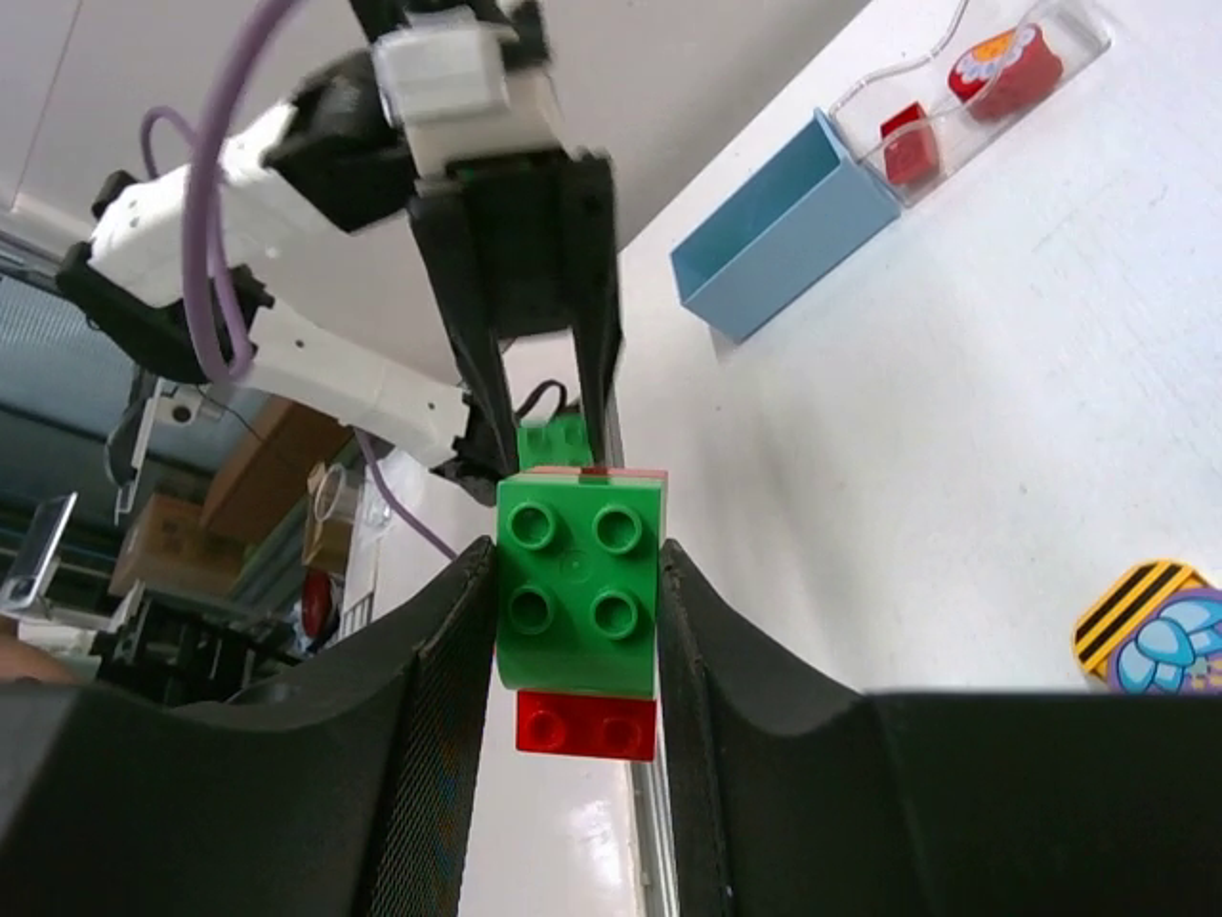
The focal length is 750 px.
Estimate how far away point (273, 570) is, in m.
3.942
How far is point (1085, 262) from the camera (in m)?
0.439
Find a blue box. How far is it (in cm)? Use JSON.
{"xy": [812, 205], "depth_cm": 54.9}
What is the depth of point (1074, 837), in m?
0.030
